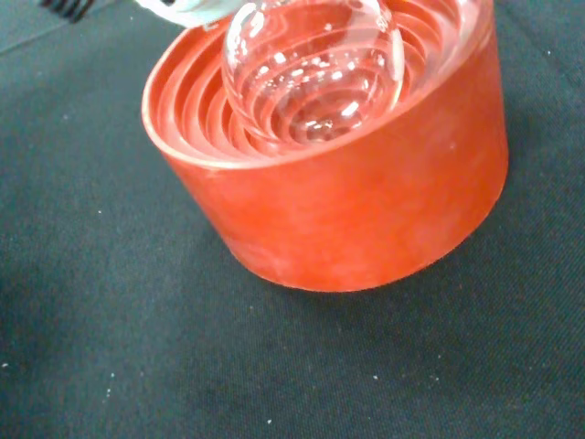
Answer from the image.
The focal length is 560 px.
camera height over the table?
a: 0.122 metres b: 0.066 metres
a
